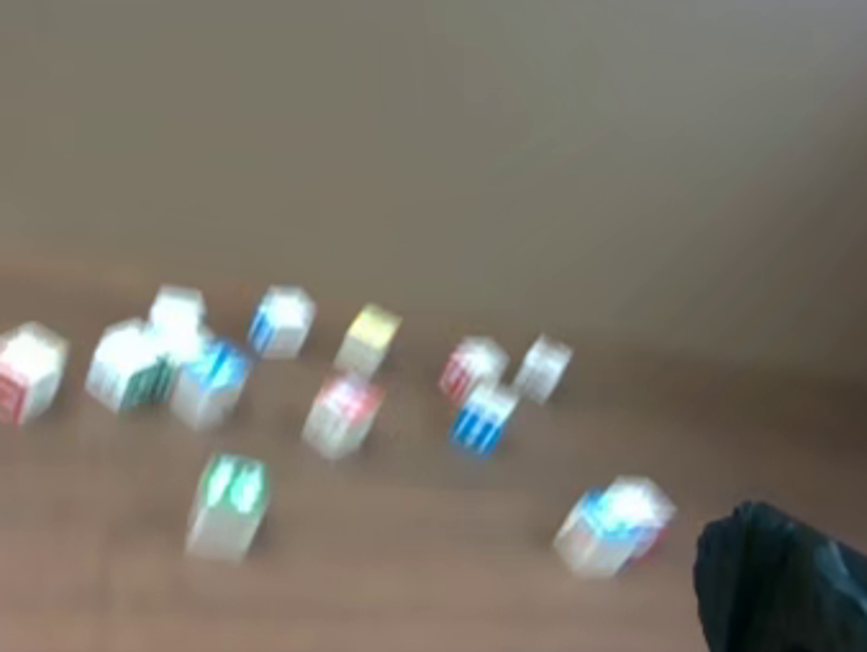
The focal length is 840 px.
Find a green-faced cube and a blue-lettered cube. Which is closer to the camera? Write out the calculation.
Green-faced cube: pixel (232, 494), depth ≈ 40.9 cm
Blue-lettered cube: pixel (488, 406), depth ≈ 56.9 cm
Comparison: 40.9 < 56.9
Closer to the camera: green-faced cube
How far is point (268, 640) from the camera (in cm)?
37.5
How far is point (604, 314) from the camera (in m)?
0.809
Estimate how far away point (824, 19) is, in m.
0.704
